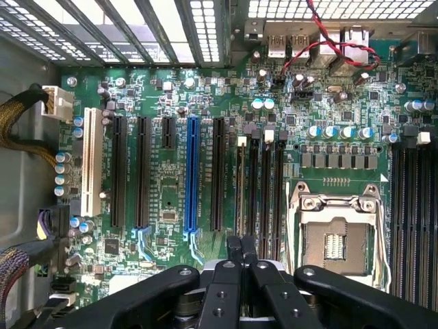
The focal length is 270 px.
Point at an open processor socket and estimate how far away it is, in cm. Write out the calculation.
Position in the image: (335, 243)
Edge pixels: (287, 234), (384, 237)
Size in the image = sqrt((384 - 287)**2 + (237 - 234)**2) = 97 px
Physical size ~ 7.6 cm
Depth = focal length * physical size / size in the image = 270 * 7.6 / 97 = 21.2 cm
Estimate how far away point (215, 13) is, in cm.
14.4
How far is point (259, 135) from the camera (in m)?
0.201
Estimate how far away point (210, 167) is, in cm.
22.1
